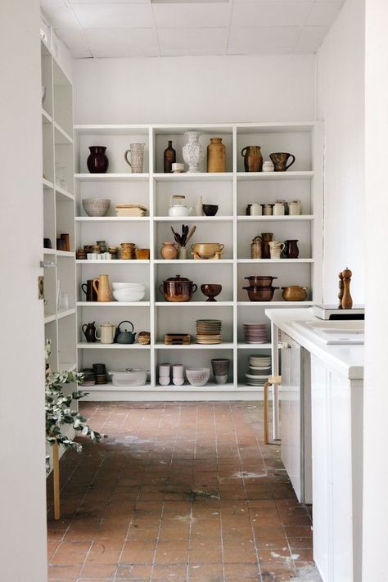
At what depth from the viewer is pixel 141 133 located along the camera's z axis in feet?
19.2

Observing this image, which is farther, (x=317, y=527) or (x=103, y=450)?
(x=103, y=450)

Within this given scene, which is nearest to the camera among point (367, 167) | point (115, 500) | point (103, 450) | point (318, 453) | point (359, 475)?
point (367, 167)

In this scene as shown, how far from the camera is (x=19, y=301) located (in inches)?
65.9

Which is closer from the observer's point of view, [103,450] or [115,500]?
[115,500]

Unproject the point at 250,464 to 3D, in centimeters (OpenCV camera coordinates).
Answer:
(33, 101, 381)

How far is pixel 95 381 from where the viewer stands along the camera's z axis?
5750 mm

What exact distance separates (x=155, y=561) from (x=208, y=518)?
0.49 meters

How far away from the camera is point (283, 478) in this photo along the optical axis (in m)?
3.57

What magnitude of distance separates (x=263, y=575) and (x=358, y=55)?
3.32 metres

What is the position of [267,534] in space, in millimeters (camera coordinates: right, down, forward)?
(318, 1055, 2848)

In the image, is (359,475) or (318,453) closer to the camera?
(359,475)

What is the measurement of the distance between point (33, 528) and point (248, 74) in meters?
4.88

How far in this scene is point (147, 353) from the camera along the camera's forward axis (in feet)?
19.6

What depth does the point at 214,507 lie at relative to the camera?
3166 millimetres

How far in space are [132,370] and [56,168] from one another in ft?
6.62

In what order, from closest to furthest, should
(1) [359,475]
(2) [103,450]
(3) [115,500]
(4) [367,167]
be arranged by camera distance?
(4) [367,167] < (1) [359,475] < (3) [115,500] < (2) [103,450]

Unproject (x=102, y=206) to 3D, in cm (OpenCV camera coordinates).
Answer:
(-79, -73, 569)

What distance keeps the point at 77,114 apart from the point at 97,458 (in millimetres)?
3251

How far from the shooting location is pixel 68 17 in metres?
4.99

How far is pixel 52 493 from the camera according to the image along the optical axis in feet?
11.1

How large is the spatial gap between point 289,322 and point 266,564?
46.2 inches

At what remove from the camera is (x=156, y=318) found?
5.83 meters
